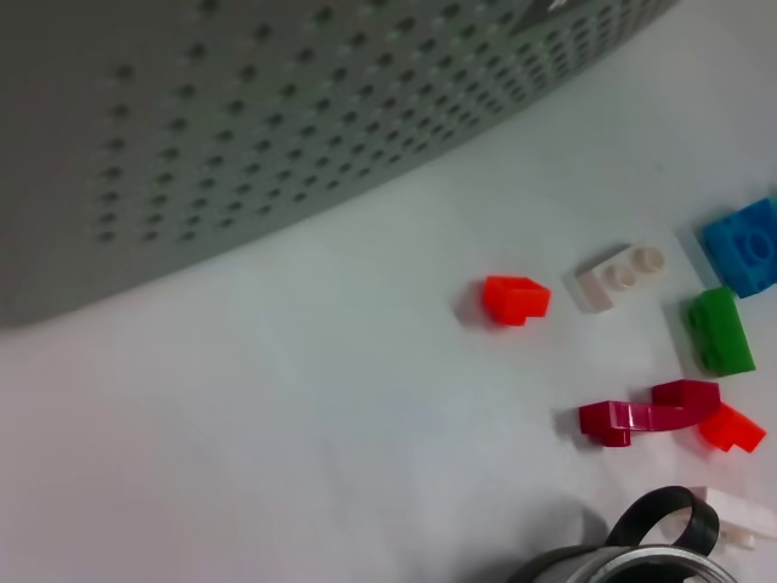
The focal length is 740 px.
Query: Does moving the red block seen at 514,300 rightward, as the camera sees it, eat into the gap between it and the blue block seen at 741,242?
Result: Yes
Query: If the image were flipped vertically, which would be further left, the blue block seen at 741,242 or the red block seen at 514,300?
Result: The red block
